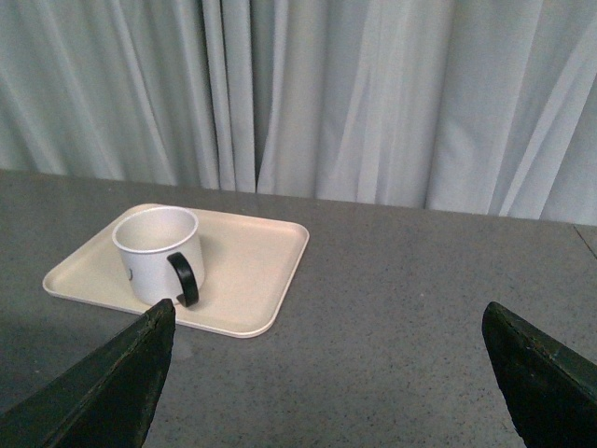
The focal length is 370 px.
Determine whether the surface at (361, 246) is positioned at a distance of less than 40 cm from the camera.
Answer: nope
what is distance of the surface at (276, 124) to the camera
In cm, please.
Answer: I'd estimate 60.3 cm.
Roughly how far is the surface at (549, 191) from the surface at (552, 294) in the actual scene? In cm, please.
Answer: Estimated: 18.8 cm.
